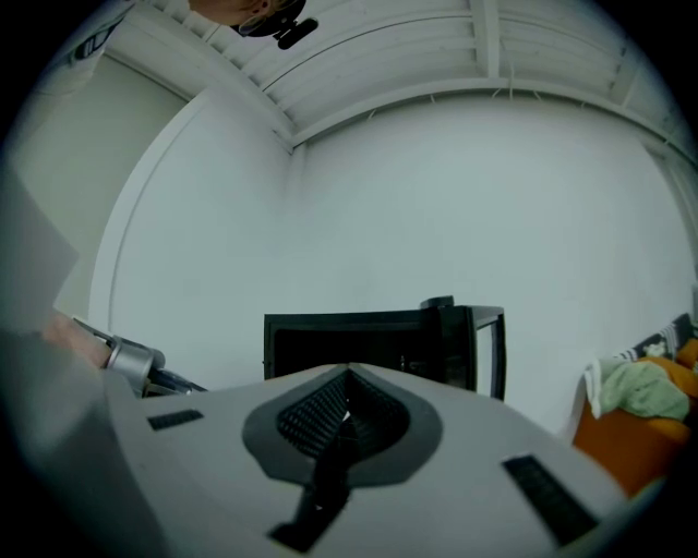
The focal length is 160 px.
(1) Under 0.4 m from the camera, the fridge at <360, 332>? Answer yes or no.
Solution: yes
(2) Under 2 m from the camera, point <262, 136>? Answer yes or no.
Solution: yes
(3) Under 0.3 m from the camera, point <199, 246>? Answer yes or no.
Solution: no
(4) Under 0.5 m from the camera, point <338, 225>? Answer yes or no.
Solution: no
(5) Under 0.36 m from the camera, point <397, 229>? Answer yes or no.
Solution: no
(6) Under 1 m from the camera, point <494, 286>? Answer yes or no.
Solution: yes
